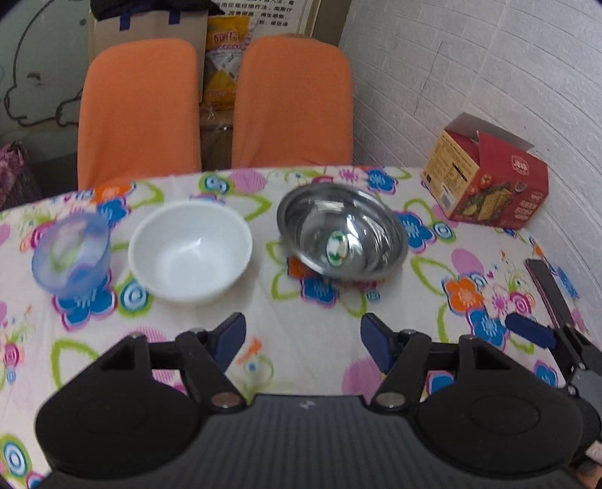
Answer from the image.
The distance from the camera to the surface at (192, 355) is 79 mm.
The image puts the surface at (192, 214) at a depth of 269 mm.
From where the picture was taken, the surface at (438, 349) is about 89 mm away.
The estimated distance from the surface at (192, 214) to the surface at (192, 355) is 219 mm.
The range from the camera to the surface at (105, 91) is 499 mm.
